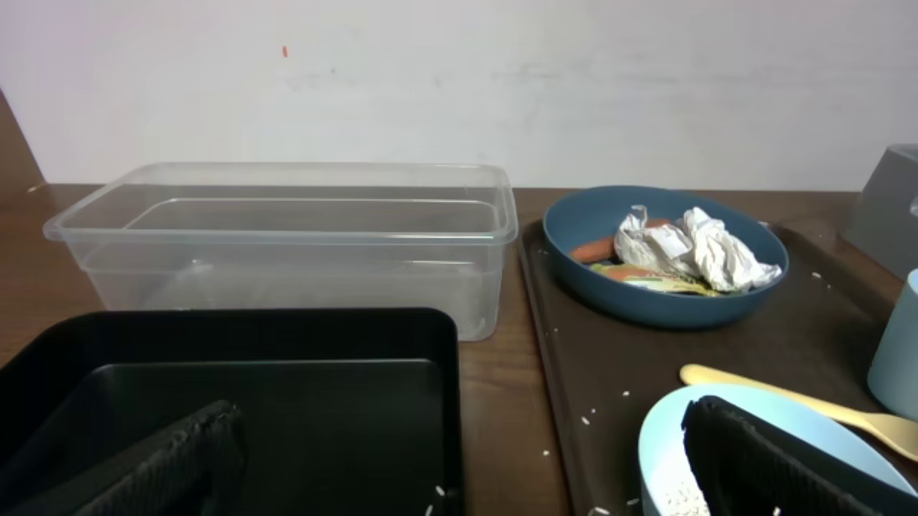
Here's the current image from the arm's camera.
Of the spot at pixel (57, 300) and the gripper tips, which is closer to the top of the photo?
The spot at pixel (57, 300)
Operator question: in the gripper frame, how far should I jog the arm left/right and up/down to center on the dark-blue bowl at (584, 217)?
12.5 centimeters right; 10.1 centimeters down
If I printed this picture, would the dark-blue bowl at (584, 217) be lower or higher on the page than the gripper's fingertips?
Higher
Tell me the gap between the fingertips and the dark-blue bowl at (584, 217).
Approximately 41.2 centimeters
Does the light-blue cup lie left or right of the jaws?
Right
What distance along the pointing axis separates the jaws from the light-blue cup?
Approximately 15.9 centimeters
